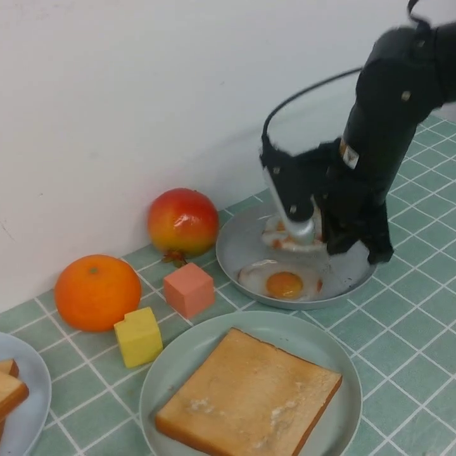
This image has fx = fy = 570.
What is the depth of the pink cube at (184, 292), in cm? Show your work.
Physical size ≈ 5.5 cm
Opposite edges: (167, 303), (211, 278)
Size in the image = √((211 - 167)² + (303 - 278)²) = 51 px
Distance = focal length · physical size / size in the image = 570 · 5.5 / 51 = 61.5 cm
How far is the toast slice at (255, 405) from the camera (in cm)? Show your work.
Physical size ≈ 11.6 cm
Opposite edges: (190, 377), (311, 430)
Size in the image = √((311 - 190)² + (430 - 377)²) = 132 px
Distance = focal length · physical size / size in the image = 570 · 11.6 / 132 = 50.1 cm
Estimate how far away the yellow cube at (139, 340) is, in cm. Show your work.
Physical size ≈ 4.9 cm
Opposite edges: (131, 312), (147, 362)
Size in the image = √((147 - 131)² + (362 - 312)²) = 52 px
Distance = focal length · physical size / size in the image = 570 · 4.9 / 52 = 53.7 cm
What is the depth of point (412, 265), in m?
0.69
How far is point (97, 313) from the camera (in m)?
0.54
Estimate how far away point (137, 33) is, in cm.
53.9
